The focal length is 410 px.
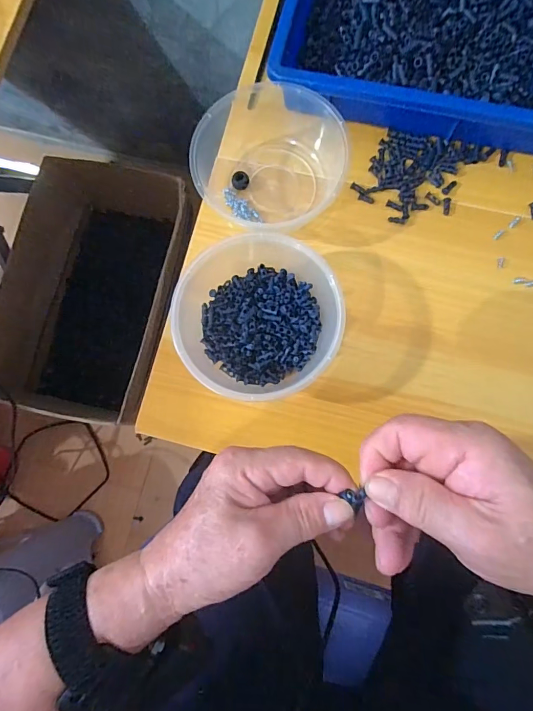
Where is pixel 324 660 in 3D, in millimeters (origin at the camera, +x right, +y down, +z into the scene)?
(57, 300, 399)

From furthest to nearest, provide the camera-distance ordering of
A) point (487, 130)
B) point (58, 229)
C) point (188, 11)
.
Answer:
point (58, 229), point (188, 11), point (487, 130)

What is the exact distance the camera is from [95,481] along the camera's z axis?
0.913 meters

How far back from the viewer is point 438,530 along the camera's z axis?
7.77 inches

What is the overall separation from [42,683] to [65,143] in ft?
3.801

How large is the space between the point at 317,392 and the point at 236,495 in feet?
0.582

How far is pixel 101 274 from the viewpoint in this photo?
976 millimetres

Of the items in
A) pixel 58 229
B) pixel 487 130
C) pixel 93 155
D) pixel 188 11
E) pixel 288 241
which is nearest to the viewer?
pixel 288 241

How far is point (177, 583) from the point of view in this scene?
0.218 metres

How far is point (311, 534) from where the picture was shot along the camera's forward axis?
0.749 feet

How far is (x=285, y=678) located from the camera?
0.381 meters

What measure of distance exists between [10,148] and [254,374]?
1.111 metres

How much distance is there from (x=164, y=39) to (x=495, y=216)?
0.603 metres

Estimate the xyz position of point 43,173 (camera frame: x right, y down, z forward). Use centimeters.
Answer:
(-43.9, -35.8, 80.1)

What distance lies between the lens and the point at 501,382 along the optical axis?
14.98 inches

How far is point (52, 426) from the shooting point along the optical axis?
2.981ft

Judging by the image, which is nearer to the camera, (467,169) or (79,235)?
(467,169)

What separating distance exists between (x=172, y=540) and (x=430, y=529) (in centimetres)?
13.7

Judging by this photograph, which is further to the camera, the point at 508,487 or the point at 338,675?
the point at 338,675

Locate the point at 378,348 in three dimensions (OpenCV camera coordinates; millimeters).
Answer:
(106, -7, 386)

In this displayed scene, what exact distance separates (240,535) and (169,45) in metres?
0.768

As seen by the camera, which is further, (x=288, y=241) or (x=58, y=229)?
(x=58, y=229)

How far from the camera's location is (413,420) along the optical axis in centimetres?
21.9
